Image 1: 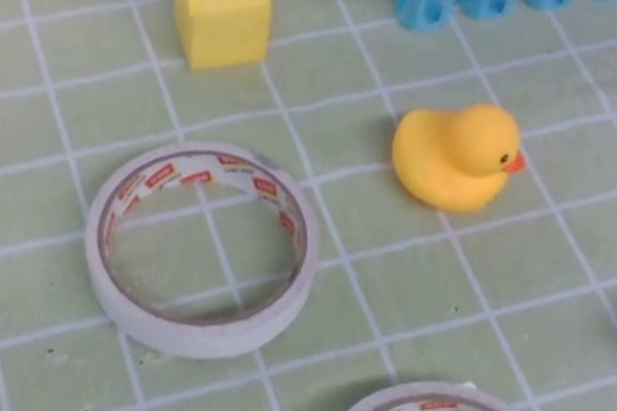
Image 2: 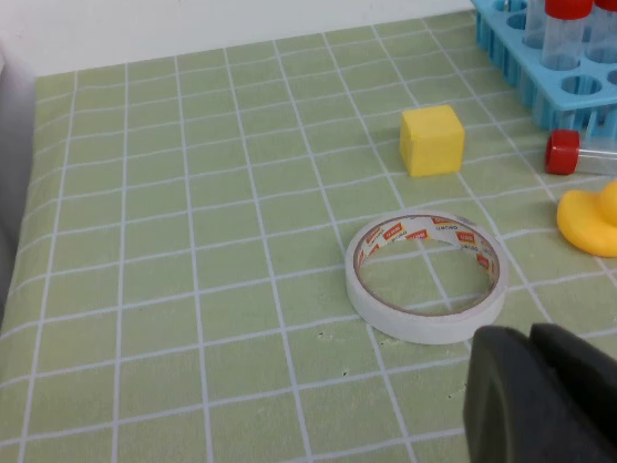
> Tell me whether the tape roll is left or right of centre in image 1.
left
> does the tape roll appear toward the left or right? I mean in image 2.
right
